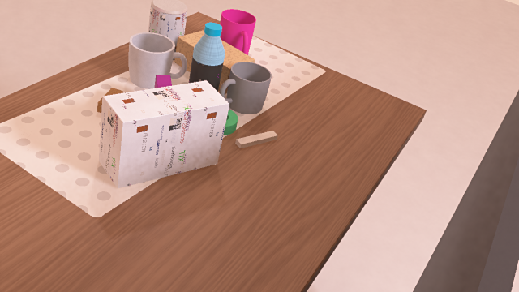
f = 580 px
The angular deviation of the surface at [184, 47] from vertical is 1 deg.
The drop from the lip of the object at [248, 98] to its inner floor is 7 centimeters.
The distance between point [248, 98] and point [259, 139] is 10 centimeters.
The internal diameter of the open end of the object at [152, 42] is 8 centimeters.
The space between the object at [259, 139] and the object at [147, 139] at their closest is 6 centimeters.
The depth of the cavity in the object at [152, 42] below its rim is 7 centimeters.
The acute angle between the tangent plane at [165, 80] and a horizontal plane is 0 deg.
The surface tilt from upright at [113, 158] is 0 deg.
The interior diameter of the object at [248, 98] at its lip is 7 centimeters.
